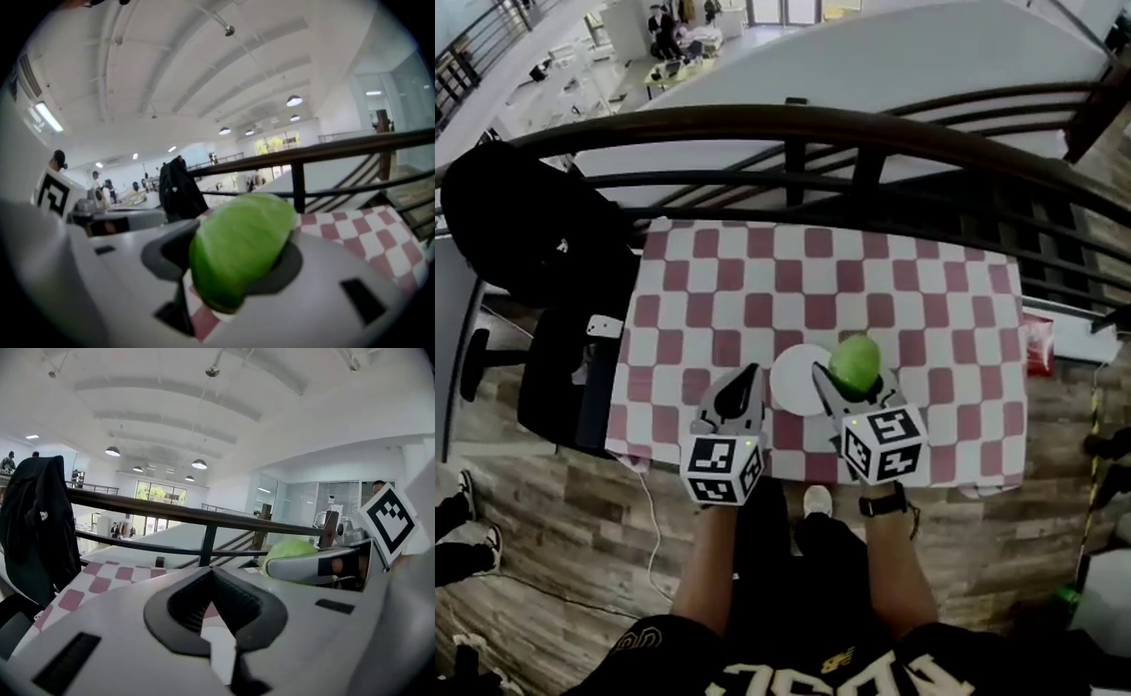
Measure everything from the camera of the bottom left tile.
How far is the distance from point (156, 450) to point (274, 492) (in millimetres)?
5352

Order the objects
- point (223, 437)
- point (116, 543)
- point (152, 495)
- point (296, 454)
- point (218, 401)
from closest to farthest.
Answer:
point (116, 543) < point (296, 454) < point (218, 401) < point (223, 437) < point (152, 495)

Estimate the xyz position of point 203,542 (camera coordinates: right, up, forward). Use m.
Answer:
(-0.074, -0.109, 0.623)

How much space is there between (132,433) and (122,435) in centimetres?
47.4

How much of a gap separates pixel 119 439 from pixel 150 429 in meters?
1.71

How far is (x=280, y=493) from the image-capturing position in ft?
12.54

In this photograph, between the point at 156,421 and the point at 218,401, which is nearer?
the point at 218,401

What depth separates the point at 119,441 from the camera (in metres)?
3.49

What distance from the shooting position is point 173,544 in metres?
1.87

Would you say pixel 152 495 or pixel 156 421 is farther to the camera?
pixel 152 495

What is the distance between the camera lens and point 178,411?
2464mm

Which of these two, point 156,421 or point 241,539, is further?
point 156,421

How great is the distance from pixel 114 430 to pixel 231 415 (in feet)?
14.73

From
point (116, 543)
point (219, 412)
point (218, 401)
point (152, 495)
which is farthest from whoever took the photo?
point (152, 495)

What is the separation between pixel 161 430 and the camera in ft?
10.64

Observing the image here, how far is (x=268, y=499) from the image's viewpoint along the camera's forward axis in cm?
385.9

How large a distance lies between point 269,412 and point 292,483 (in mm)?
2463

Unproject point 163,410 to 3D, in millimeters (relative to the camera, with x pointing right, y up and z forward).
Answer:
(-1580, 3259, 2369)

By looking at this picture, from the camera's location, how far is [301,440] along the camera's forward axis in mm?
1544

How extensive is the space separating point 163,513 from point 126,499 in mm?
189

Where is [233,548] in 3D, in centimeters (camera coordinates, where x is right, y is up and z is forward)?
(28.7, -47.5, 214.9)

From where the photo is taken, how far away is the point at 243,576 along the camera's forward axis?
94 millimetres

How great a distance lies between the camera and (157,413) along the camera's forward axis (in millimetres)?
2492
